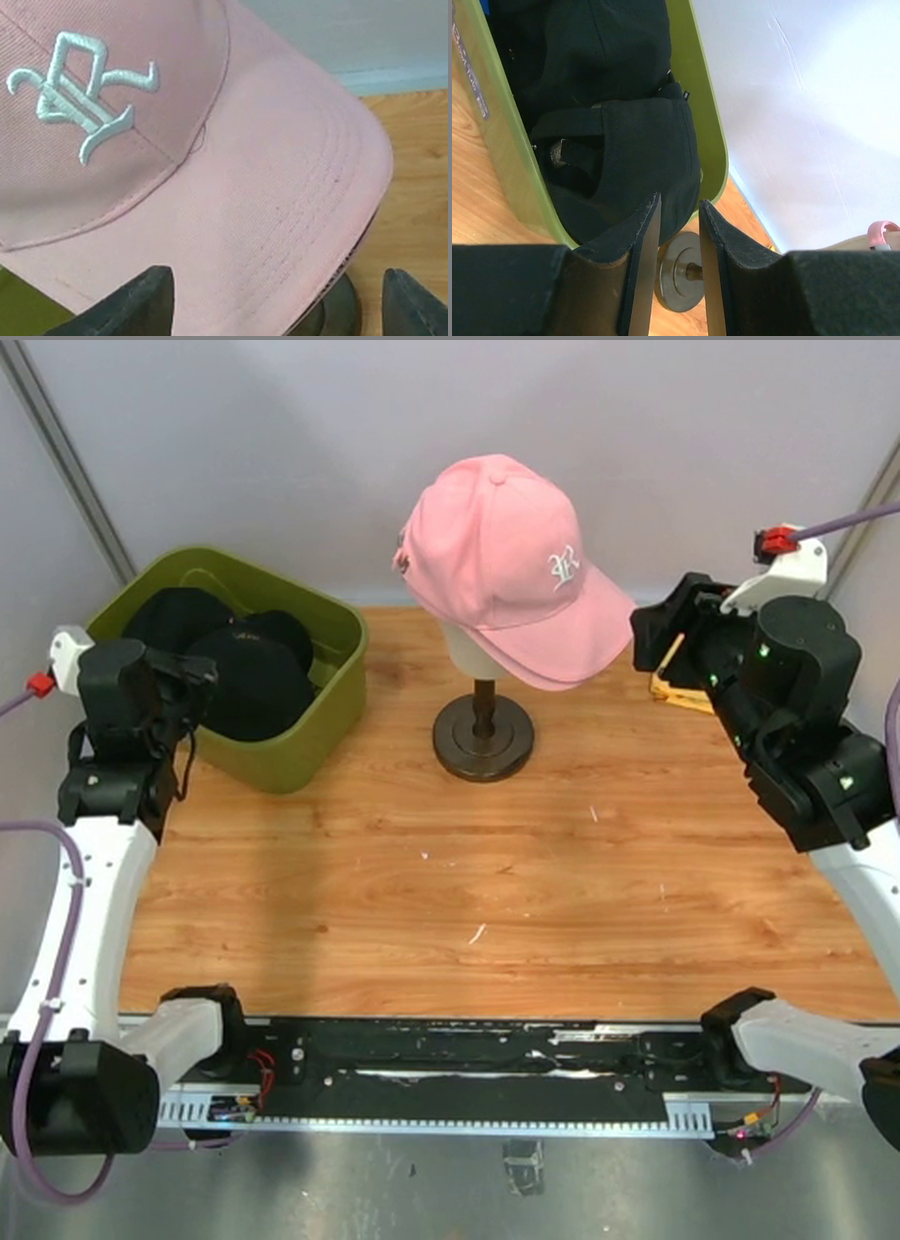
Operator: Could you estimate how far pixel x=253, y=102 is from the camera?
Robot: about 25.8 cm
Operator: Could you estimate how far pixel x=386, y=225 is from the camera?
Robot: about 60.4 cm
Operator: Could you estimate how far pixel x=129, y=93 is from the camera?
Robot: about 23.0 cm
